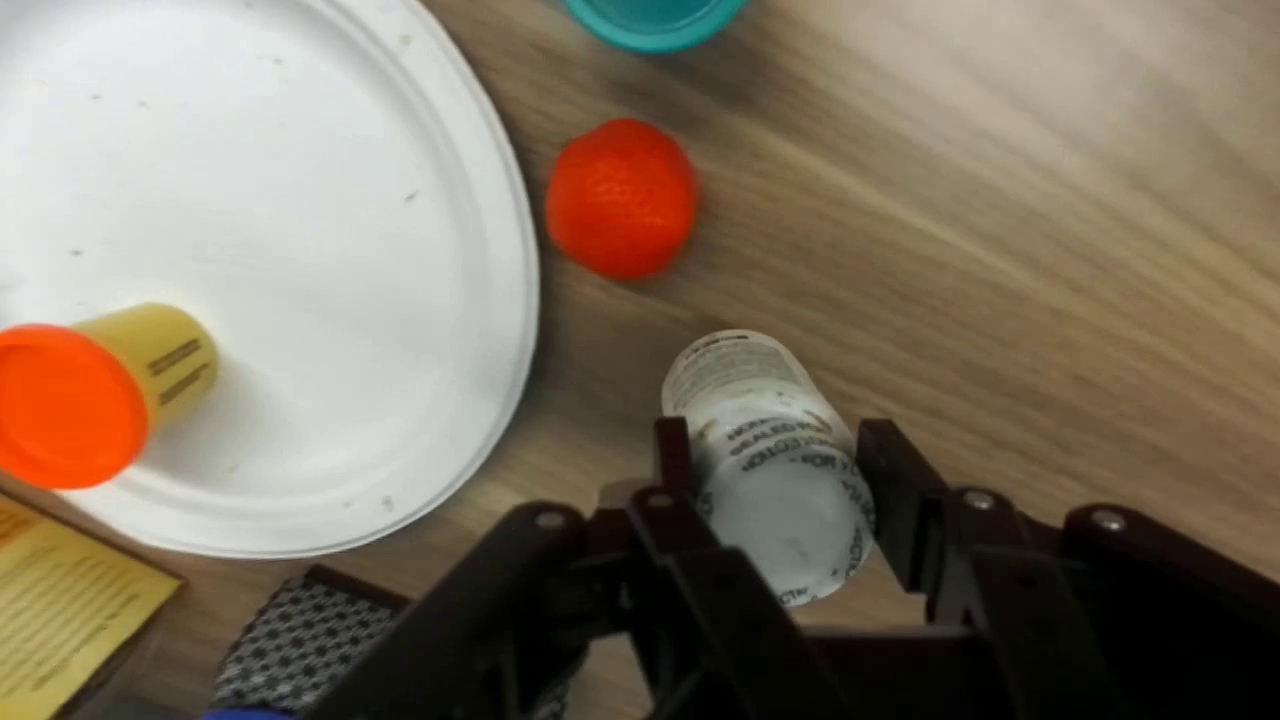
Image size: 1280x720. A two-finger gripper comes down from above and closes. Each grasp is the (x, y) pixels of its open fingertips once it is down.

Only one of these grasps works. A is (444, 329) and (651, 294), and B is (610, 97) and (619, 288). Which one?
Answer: B

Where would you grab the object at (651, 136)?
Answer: [[528, 143], [712, 247]]

